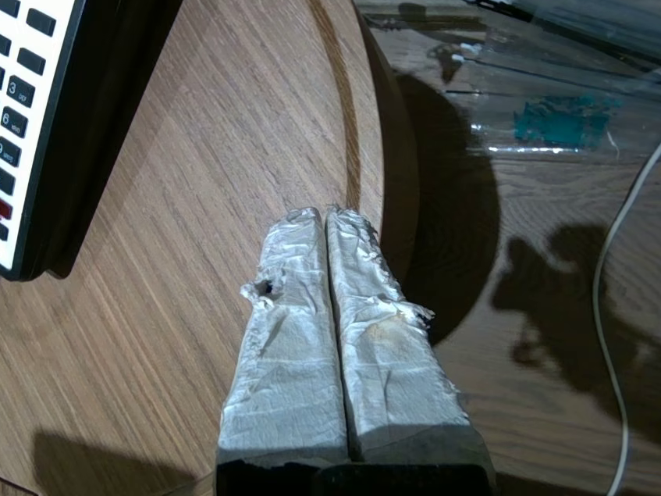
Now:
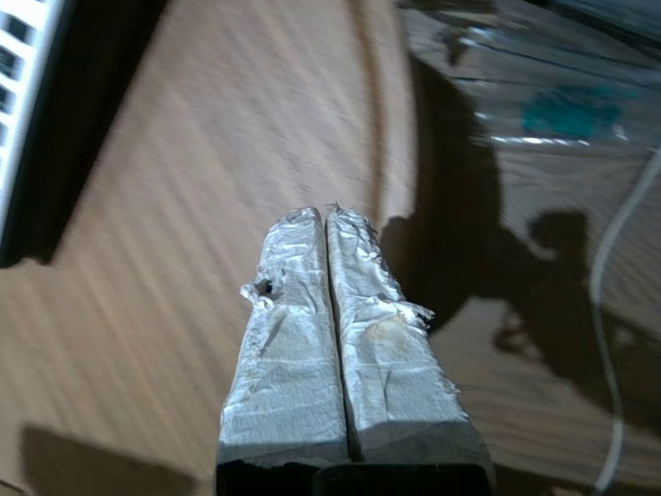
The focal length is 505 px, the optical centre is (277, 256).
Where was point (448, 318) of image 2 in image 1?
[452, 328]
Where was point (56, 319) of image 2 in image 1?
[65, 328]
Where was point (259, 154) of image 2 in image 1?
[247, 170]
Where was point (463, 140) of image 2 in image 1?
[460, 152]
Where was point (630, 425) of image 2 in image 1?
[637, 430]
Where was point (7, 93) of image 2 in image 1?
[23, 120]
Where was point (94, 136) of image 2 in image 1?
[98, 158]
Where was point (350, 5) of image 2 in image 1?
[323, 35]
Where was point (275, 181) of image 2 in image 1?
[261, 194]
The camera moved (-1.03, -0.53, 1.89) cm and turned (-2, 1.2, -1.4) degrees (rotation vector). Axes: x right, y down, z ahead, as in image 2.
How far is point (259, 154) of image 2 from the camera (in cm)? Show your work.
Same point in image 1: (247, 170)
Lens distortion: small
Without the rotation = (247, 170) rotated by (2, -1.2, 1.4) degrees = (238, 151)
Disparity in x = 238 − 259 = -21 px
Pixels from centre = 238 − 277 = -39 px
Depth = (focal length × move right − pixels from centre × move ahead) / disparity = (505 × (-1.03) − (-39) × 1.89) / (-21) = (-520.15 − (-73.71)) / (-21) = -446.44 / (-21) = 21.3 cm
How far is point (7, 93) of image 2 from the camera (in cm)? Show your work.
Same point in image 1: (23, 120)
Lens distortion: small
Without the rotation = (23, 120) rotated by (2, -1.2, 1.4) degrees = (11, 93)
Disparity in x = 11 − 7 = 4 px, too small to triangulate
Depth ≈ 21.0 cm
